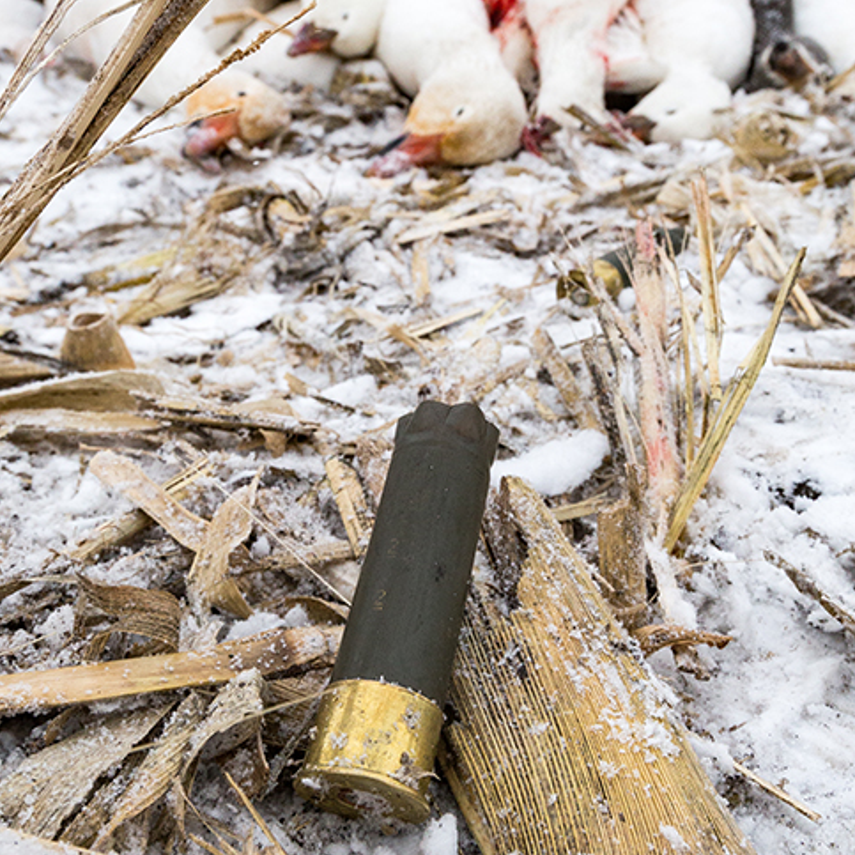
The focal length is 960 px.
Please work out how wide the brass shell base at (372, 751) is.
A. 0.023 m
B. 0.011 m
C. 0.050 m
A. 0.023 m
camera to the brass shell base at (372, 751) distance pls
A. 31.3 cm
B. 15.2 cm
B. 15.2 cm
